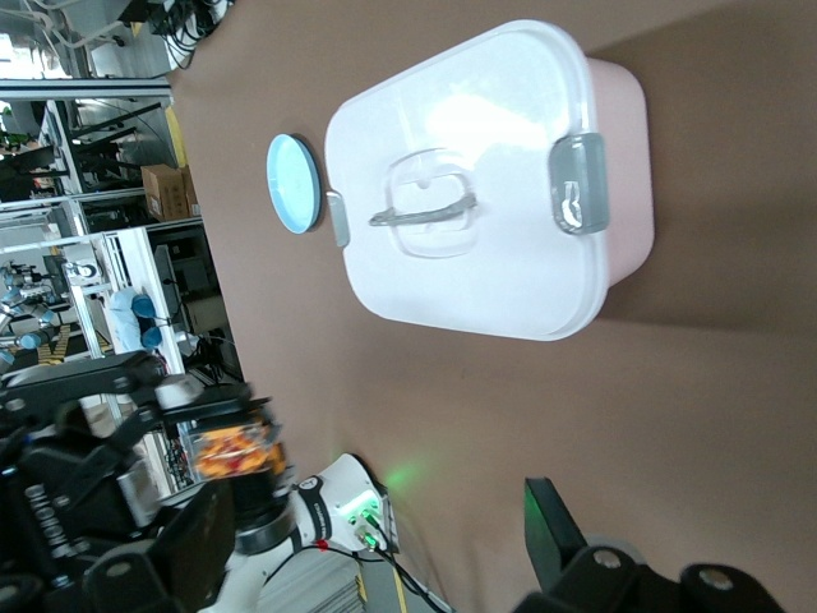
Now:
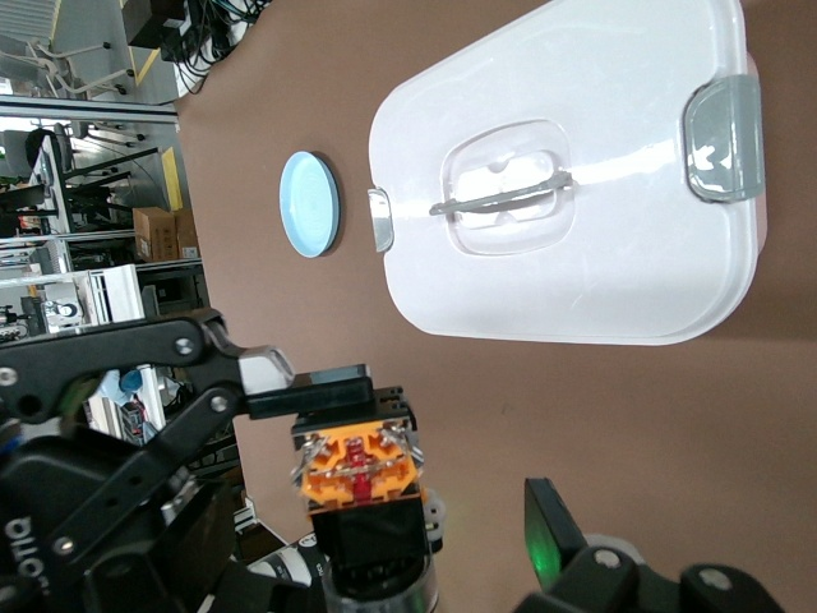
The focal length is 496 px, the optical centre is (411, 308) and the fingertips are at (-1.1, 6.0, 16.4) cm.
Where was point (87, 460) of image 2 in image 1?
[71, 450]
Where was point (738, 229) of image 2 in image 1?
[591, 254]
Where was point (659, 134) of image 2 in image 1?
[533, 174]
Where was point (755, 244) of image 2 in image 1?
[606, 265]
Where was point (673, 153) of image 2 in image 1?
[543, 191]
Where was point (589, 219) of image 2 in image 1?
[489, 236]
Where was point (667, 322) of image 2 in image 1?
[545, 324]
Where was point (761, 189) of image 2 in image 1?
[606, 223]
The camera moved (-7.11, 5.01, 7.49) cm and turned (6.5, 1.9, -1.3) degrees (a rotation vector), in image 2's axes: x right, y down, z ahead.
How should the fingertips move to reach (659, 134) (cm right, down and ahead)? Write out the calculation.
Same point in image 1: (533, 174)
Lens distortion: small
Corrected for the turn = (533, 174) rotated by (-6.5, -1.9, 1.3) degrees = (515, 236)
Parallax in x = 515 - 659 = -144 px
Pixels from centre = 515 - 411 = 104 px
Depth = (focal length * move right - pixels from centre * move ahead) / parallax = (496 * (-7.11) - 104 * 7.49) / (-144) = (-3526.56 - 778.96) / (-144) = -4305.52 / (-144) = 29.9 cm
Right of the camera ≈ 15.1 cm
Down from the camera ≈ -10.6 cm
Offset = (right, down, depth) - fingertips = (15.1, -10.6, 29.9) - (-1.1, 6.0, 16.4) = (16.2, -16.6, 13.5) cm
Would the fingertips close on that exact spot? no
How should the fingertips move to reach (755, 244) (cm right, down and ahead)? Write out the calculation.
Same point in image 1: (606, 265)
Lens distortion: small
Corrected for the turn = (606, 265) rotated by (-6.5, -1.9, 1.3) degrees = (587, 326)
Parallax in x = 587 - 755 = -168 px
Pixels from centre = 587 - 411 = 176 px
Depth = (focal length * move right - pixels from centre * move ahead) / parallax = (496 * (-7.11) - 176 * 7.49) / (-168) = (-3526.56 - 1318.24) / (-168) = -4844.8 / (-168) = 28.8 cm
Right of the camera ≈ 20.2 cm
Down from the camera ≈ -3.8 cm
Offset = (right, down, depth) - fingertips = (20.2, -3.8, 28.8) - (-1.1, 6.0, 16.4) = (21.3, -9.8, 12.4) cm
Would the fingertips close on that exact spot? no
